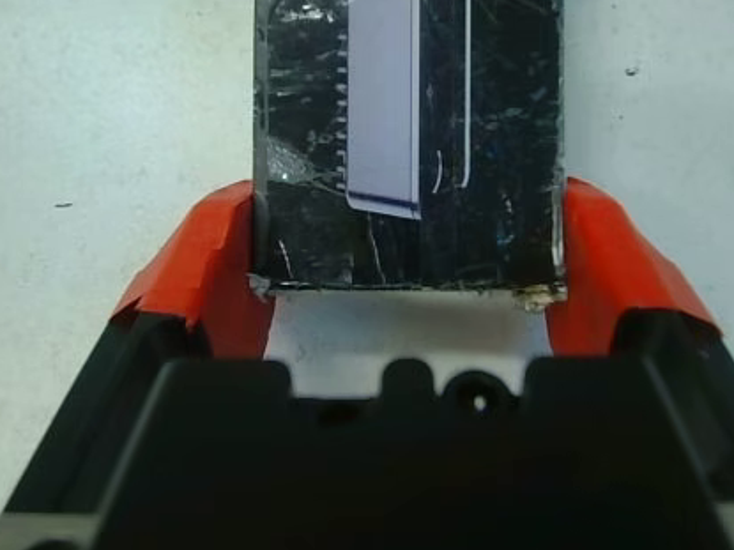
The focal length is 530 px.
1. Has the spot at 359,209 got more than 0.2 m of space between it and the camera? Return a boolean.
False
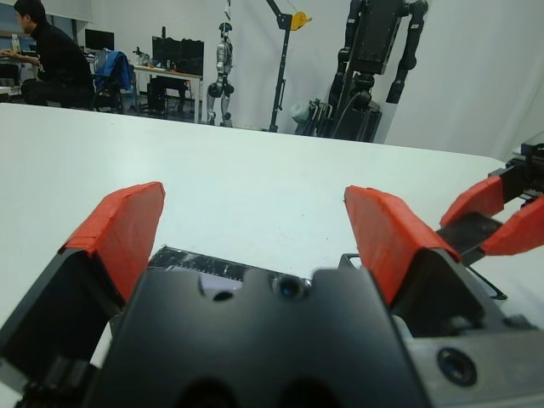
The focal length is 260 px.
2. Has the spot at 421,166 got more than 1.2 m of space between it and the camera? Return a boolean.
False
